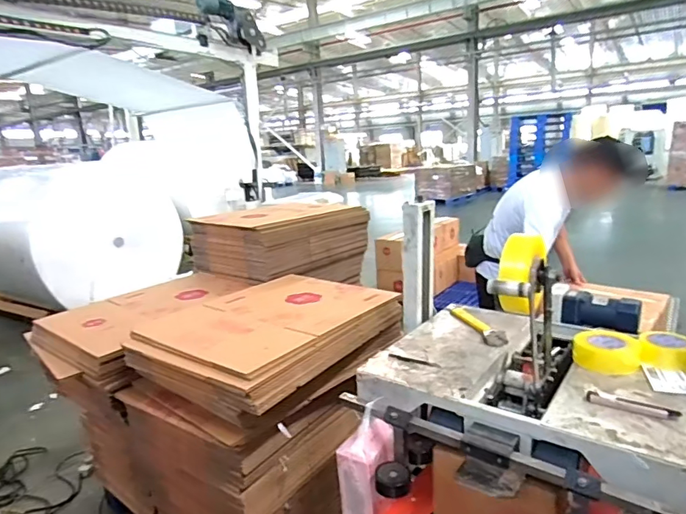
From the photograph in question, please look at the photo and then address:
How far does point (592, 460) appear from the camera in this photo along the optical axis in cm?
81.6

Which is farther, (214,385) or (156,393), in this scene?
(156,393)

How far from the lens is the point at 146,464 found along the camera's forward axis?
1579mm

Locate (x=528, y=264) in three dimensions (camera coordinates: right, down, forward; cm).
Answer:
(38.0, 1.6, 95.4)

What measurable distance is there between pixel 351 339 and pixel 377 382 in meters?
0.273

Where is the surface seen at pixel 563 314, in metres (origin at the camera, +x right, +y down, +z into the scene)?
(0.628, 0.165, 1.326)

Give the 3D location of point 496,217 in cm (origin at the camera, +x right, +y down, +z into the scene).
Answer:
(69.8, -18.0, 212.0)

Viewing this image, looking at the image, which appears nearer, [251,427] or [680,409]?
[680,409]

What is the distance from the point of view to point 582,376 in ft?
3.336

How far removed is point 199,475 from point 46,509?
1.111 metres

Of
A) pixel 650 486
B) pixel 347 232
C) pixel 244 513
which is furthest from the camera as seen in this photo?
pixel 347 232

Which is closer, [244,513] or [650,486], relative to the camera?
[650,486]

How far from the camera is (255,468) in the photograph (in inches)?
47.11

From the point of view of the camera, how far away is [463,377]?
103.7 centimetres

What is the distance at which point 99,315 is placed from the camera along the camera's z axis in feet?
5.562

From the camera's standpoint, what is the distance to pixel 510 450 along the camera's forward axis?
854 mm

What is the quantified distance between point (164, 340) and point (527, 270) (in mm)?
962

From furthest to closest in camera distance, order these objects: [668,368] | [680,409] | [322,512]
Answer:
[322,512] → [668,368] → [680,409]

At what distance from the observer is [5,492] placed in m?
2.036

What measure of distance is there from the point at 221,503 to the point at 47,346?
83.7cm

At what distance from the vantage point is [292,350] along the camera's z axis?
1.190 meters

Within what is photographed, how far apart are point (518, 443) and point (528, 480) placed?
77mm

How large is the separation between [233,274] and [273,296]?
48.2 centimetres
